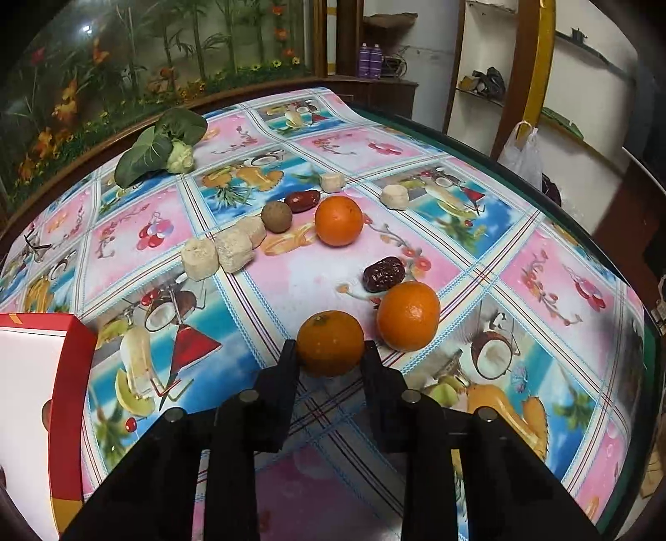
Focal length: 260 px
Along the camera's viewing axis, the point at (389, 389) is 8.4cm out.
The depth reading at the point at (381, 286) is 14.1cm.
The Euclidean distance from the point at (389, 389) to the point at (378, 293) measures 7.0cm.
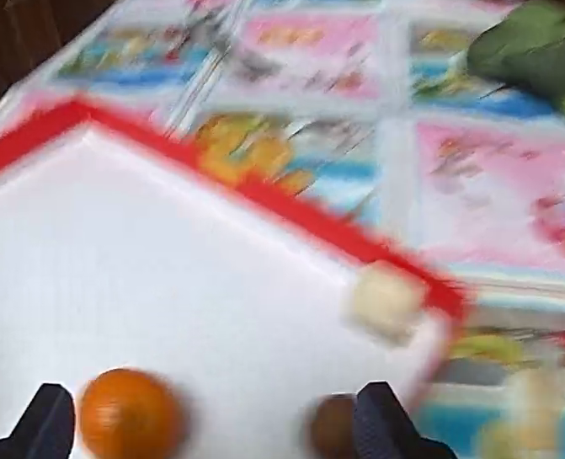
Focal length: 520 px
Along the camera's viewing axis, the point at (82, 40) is 42.7cm out.
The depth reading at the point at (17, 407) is 16.6cm.
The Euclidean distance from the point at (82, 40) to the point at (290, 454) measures 40.9cm.
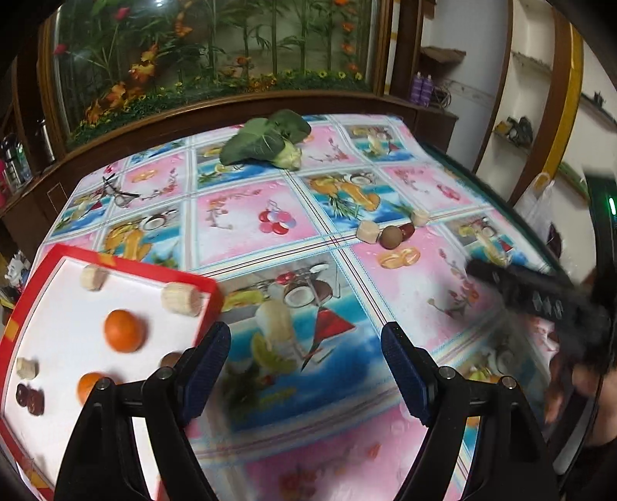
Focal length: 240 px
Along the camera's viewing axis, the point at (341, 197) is 27.9cm out.
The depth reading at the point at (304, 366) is 14.7cm.
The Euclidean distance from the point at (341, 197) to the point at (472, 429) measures 27.6cm.
